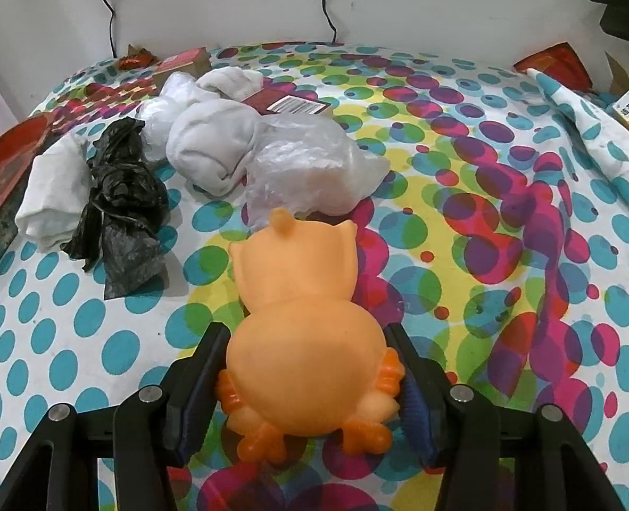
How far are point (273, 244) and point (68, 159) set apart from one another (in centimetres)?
18.1

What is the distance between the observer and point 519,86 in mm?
241

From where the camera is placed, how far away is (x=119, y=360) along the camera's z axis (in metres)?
0.133

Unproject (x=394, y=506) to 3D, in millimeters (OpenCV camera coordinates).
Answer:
(29, 89, 89)

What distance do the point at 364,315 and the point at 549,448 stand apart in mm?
66

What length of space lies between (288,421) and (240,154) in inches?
5.80

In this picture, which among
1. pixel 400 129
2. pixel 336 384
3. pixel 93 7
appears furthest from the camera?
pixel 93 7

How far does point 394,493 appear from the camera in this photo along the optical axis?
9.2 cm

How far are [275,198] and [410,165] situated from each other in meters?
0.091

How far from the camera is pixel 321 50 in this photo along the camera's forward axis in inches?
12.23

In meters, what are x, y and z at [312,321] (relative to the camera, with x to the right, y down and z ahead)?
(0.000, 0.019, 0.091)

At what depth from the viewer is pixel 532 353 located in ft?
0.371

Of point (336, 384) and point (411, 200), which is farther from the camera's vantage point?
point (411, 200)

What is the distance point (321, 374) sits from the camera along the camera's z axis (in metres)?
0.084

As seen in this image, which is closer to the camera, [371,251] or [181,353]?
[181,353]

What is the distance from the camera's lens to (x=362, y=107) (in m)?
0.230

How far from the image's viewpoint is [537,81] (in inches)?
7.49

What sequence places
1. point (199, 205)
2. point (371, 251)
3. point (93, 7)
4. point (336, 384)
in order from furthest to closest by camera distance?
1. point (93, 7)
2. point (199, 205)
3. point (371, 251)
4. point (336, 384)

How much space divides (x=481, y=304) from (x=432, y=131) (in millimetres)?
131

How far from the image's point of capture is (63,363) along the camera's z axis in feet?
0.436

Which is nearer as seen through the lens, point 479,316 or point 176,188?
point 479,316

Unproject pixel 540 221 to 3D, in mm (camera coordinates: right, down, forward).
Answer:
(112, -16, 133)

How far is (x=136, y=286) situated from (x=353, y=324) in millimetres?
116
